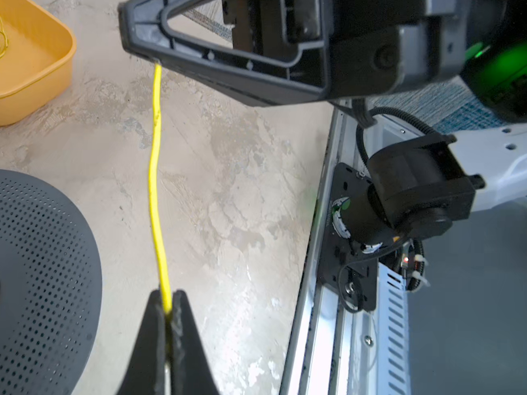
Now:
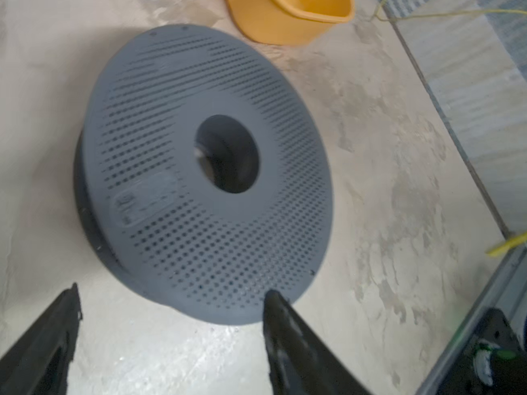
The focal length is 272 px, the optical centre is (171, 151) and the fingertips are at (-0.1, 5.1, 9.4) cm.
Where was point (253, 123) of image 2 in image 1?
out of view
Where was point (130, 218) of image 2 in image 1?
out of view
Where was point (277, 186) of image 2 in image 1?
[24, 287]
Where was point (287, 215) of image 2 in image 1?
[43, 307]
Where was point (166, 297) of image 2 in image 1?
out of view
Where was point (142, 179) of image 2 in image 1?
out of view
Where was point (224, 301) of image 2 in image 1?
out of view
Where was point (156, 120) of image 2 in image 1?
out of view
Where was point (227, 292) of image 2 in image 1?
out of view
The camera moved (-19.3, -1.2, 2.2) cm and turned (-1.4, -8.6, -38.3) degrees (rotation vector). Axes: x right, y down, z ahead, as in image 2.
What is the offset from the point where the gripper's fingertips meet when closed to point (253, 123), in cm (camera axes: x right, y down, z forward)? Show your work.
Match in image 1: out of view, so can't triangulate
Estimated depth ≈ 21.1 cm
Right of the camera ≈ 6.4 cm
Down from the camera ≈ -2.0 cm
Offset = (right, down, depth) - fingertips = (6.4, -2.0, 21.1) - (-0.1, 5.1, 9.4) = (6.5, -7.1, 11.7) cm
Between the fingers? no
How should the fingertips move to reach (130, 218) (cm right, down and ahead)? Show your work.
Match in image 1: out of view, so can't triangulate
Estimated depth ≈ 14.9 cm
Right of the camera ≈ -2.2 cm
Down from the camera ≈ 3.4 cm
Offset = (right, down, depth) - fingertips = (-2.2, 3.4, 14.9) - (-0.1, 5.1, 9.4) = (-2.1, -1.7, 5.5) cm
Between the fingers? no
